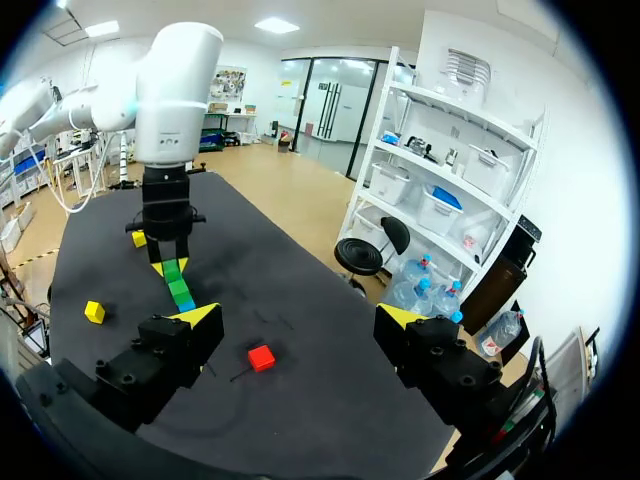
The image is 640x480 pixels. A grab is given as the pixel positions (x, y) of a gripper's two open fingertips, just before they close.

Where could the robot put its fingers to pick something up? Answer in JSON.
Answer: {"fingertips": [[245, 366], [275, 355]]}

